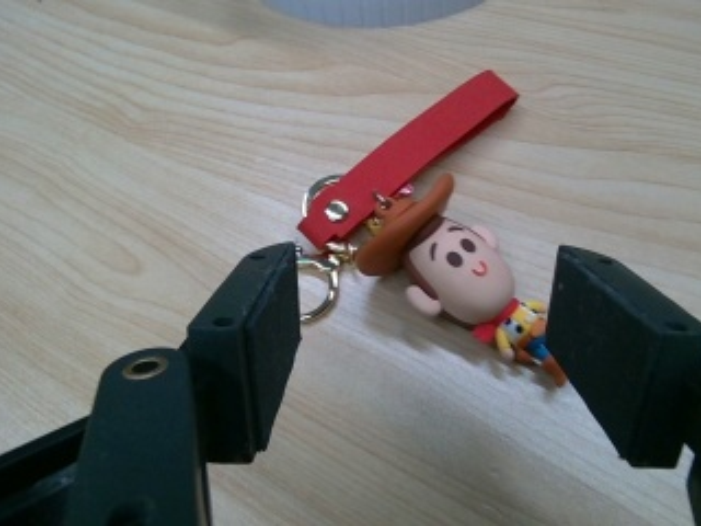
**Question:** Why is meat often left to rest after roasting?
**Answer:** Resting helps the meat hold on to its juices when it is cut.

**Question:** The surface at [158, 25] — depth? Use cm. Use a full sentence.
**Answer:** The depth at the surface at [158, 25] is 26.0 cm.

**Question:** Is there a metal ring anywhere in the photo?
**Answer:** Yes, there is a shiny metal ring in the photo.

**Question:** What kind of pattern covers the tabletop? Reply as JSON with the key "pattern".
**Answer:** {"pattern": "wood grain"}

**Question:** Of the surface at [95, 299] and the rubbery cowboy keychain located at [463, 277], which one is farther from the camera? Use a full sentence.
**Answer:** Of the pair the rubbery cowboy keychain located at [463, 277] and the surface at [95, 299], the one farther out is the surface at [95, 299].

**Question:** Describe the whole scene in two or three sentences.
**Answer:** A keychain with a small cowboy figure and a red strap lies on a light-coloured tabletop. Two dark gripper jaws reach in from the left and right, and part of a pale, ridged object shows at the top edge.

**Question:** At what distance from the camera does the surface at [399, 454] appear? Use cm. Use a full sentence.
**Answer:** The camera sees the surface at [399, 454] at a depth of 13.1 cm.

